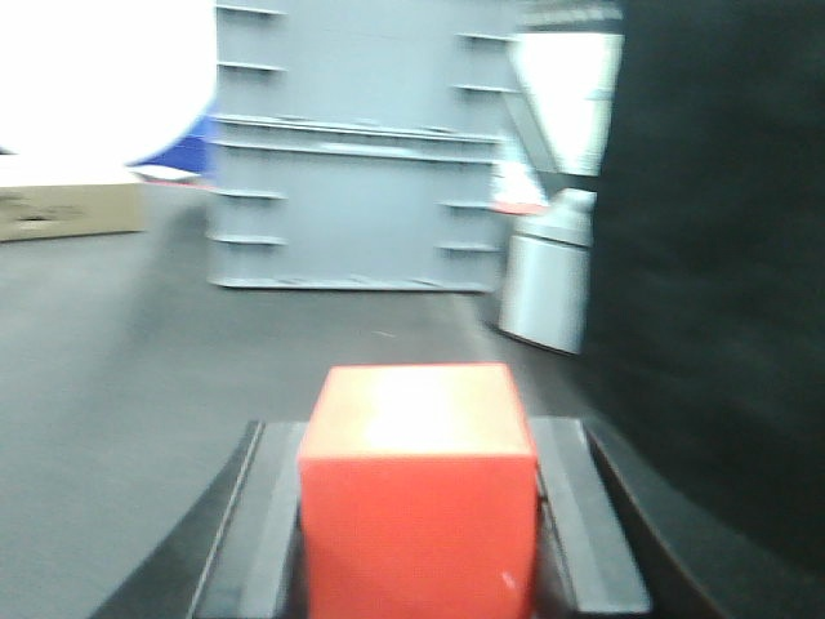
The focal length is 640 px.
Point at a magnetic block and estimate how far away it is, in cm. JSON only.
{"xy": [417, 457], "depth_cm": 8.5}
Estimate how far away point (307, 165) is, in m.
0.869
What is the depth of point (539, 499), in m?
0.088
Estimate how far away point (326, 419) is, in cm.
9.5
